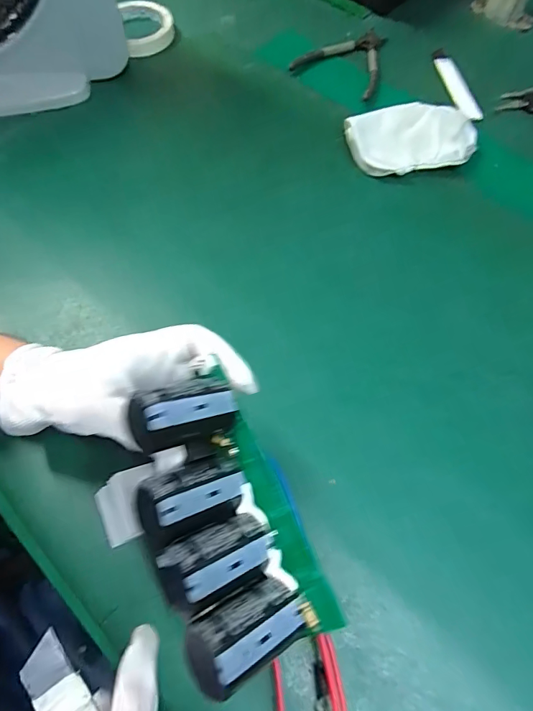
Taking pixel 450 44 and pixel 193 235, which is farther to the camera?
pixel 450 44

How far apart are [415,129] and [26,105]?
0.433 metres

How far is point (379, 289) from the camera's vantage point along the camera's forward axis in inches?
15.56

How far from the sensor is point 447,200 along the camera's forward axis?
434 millimetres

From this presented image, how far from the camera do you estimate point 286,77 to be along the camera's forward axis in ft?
1.712

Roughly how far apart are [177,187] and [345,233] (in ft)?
0.607

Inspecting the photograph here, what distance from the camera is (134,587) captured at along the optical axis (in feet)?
0.921

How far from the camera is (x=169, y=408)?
21.5cm

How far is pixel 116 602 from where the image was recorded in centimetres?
27.7

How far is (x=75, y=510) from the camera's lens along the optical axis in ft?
0.997

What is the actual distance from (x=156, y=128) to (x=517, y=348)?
445 mm

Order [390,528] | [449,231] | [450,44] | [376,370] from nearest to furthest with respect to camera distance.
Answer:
[390,528] → [376,370] → [449,231] → [450,44]

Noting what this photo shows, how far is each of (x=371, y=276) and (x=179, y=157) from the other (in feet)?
0.831

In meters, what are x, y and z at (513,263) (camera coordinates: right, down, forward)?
(0.233, -0.087, 0.398)

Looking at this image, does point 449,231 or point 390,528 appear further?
point 449,231

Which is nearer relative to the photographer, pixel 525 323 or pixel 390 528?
pixel 390 528

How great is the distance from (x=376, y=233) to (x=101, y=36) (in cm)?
40.6

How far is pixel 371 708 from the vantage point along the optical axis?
0.848ft

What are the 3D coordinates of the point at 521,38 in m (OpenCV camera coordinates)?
(0.343, -0.427, 0.568)

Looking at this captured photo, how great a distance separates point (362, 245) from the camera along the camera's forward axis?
16.52 inches

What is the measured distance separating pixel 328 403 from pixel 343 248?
16.6cm

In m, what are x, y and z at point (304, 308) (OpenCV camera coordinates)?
(0.036, -0.044, 0.398)

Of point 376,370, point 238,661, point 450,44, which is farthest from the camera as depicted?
point 450,44
